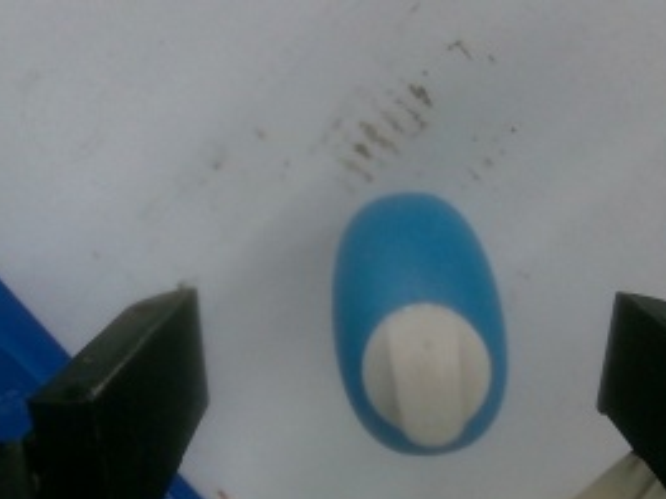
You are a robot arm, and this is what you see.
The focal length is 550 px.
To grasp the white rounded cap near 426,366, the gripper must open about 3.3 centimeters.
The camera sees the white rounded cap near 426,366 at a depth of 13.4 centimeters.
